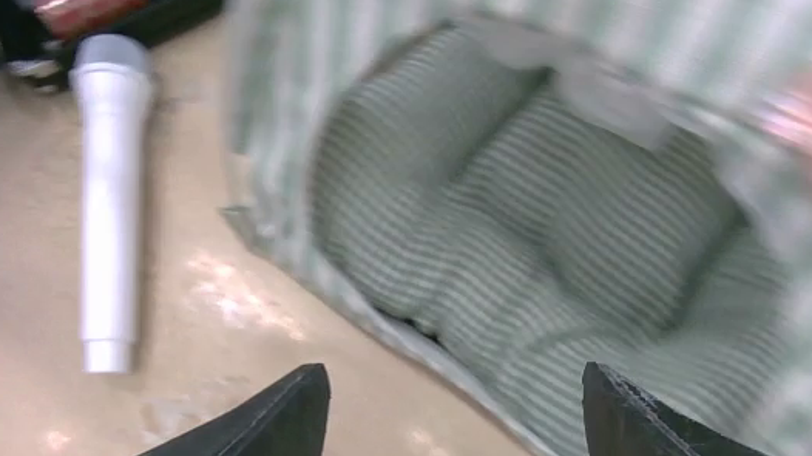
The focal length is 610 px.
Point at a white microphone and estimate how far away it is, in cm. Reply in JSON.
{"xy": [113, 71], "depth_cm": 39.9}
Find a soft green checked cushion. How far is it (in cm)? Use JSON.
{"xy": [542, 245], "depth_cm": 36.6}
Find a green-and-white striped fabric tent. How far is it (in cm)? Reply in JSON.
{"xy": [717, 10], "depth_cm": 13.4}
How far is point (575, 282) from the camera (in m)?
0.362
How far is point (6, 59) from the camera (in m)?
0.410
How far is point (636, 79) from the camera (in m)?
0.153
